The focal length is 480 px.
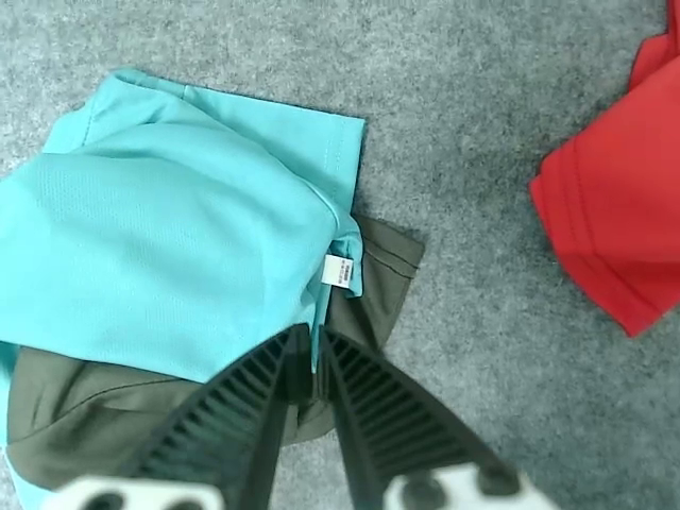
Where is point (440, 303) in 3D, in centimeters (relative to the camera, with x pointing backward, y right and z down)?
(-23.1, 4.8, 2.3)

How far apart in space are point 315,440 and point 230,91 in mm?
177

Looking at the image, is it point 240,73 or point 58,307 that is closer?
point 58,307

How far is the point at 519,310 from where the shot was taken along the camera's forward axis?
0.747ft

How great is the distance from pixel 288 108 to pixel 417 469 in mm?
186

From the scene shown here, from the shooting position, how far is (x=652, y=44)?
0.697 ft

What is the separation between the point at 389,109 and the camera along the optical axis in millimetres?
229

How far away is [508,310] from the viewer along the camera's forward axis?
0.749 ft

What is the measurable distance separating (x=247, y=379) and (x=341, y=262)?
0.112 m

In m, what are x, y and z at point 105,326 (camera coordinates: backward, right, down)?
(-0.180, -0.088, 0.026)

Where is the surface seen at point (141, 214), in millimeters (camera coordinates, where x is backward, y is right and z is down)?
(-190, -78, -17)

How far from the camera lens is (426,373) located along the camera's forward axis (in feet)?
0.764

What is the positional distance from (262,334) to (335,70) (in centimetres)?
13.0

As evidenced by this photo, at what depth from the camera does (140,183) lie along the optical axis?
195mm

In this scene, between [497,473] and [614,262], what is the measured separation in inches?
6.52

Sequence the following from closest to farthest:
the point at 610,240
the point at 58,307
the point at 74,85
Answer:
1. the point at 58,307
2. the point at 610,240
3. the point at 74,85

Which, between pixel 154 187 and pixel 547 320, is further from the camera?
pixel 547 320

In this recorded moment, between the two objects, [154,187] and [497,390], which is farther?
[497,390]

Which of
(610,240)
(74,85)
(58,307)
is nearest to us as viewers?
(58,307)

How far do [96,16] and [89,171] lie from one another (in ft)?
0.349

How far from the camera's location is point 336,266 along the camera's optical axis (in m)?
0.211

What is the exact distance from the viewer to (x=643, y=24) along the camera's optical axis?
0.217m

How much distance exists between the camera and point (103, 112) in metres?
0.230
